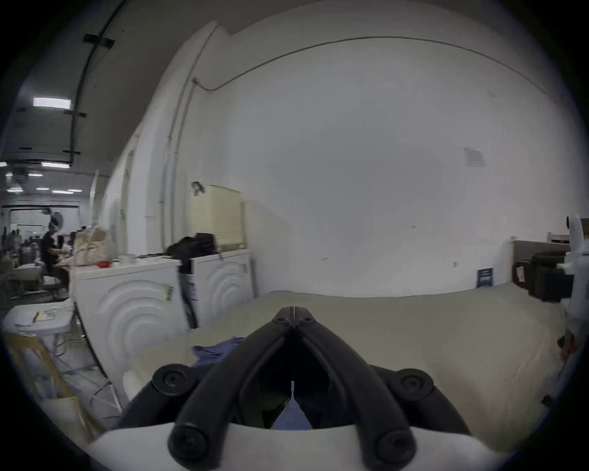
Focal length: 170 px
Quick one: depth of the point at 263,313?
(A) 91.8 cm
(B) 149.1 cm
(A)
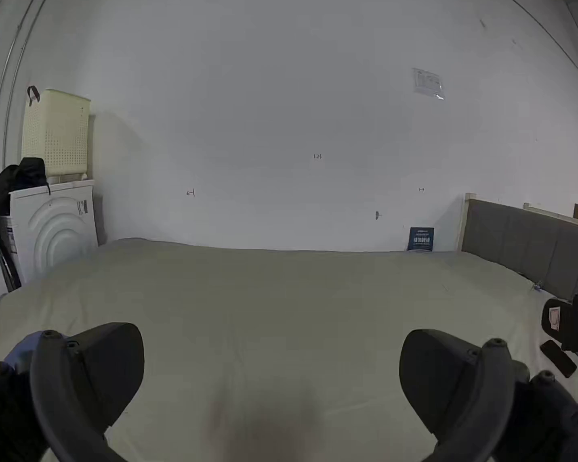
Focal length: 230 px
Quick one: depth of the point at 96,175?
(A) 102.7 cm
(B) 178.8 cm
(A)
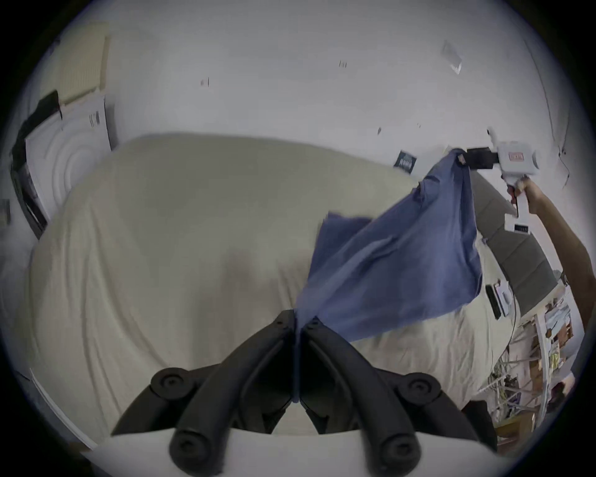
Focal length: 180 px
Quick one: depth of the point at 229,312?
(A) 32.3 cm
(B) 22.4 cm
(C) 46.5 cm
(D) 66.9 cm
(B)
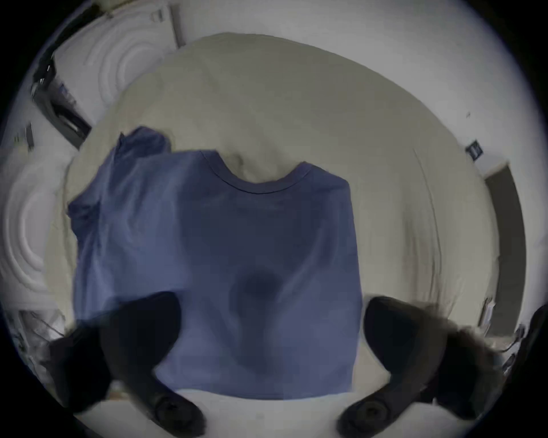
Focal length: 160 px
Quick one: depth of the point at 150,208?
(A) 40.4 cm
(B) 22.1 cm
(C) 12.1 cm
(C)
